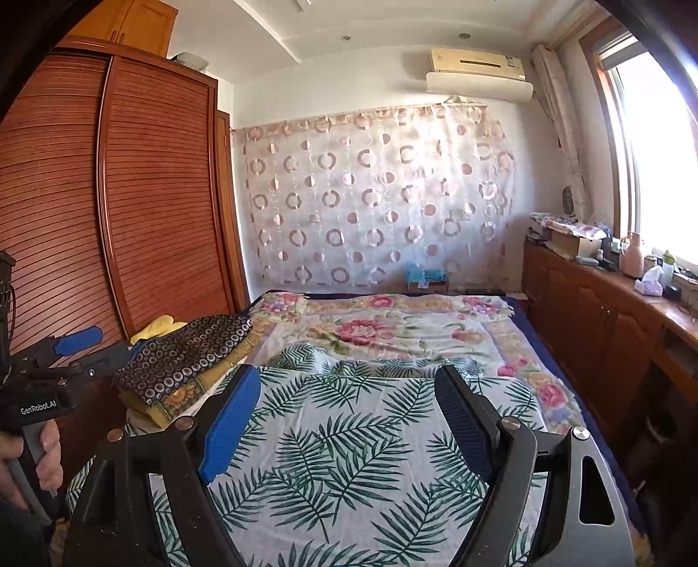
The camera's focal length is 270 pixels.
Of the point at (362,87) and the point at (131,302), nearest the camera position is the point at (131,302).
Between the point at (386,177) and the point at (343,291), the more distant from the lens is the point at (343,291).
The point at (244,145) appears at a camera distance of 2.01 metres.
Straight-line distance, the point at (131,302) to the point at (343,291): 1.70 metres.
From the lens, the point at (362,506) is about 0.22 metres away.
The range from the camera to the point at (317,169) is 1.99 metres.
